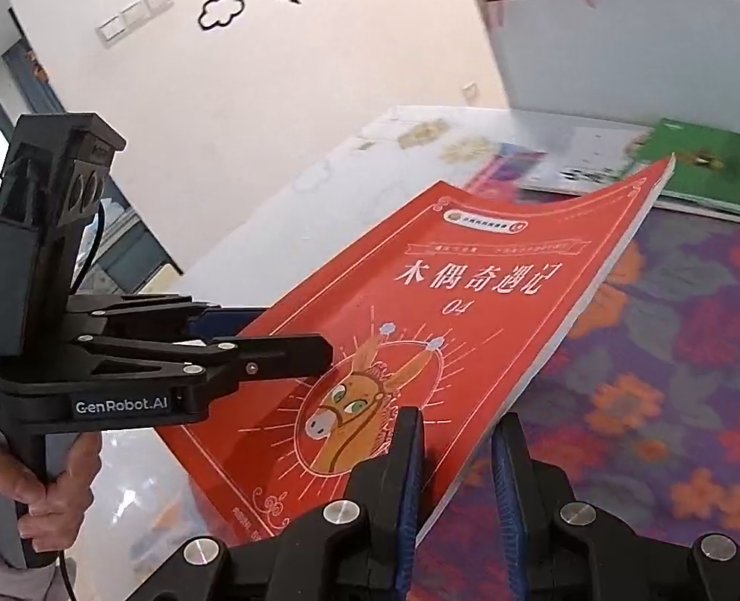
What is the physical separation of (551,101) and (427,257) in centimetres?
46.0

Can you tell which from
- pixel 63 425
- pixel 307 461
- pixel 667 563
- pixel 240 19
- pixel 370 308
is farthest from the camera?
pixel 240 19

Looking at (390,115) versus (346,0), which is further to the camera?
(346,0)

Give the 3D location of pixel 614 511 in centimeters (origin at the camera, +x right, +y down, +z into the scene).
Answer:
(12.5, 11.4, 20.1)

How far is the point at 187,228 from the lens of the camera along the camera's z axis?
4.974 ft

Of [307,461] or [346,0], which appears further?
[346,0]

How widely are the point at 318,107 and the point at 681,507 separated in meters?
1.69

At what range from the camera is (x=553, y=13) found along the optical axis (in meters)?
0.43

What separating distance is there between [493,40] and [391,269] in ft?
1.58

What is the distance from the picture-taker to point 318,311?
8.99 inches

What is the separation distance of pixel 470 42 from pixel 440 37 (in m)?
0.19

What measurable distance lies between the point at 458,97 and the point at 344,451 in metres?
2.09

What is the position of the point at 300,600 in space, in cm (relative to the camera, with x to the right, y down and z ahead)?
(-1.2, 4.4, 5.7)

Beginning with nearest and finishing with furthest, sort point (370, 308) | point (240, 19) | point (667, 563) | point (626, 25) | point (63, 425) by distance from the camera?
point (667, 563)
point (63, 425)
point (370, 308)
point (626, 25)
point (240, 19)

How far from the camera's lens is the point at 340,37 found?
1.54 m

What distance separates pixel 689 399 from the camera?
0.723ft

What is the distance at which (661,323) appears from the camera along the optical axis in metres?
0.26

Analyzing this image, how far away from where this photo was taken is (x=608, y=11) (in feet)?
1.24

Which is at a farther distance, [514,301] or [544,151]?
[544,151]

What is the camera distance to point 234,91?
141.7 centimetres

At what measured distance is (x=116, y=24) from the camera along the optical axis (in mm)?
1100

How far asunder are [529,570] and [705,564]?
1.19 inches

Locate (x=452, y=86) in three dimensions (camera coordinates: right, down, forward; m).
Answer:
(0.346, -0.977, 1.914)
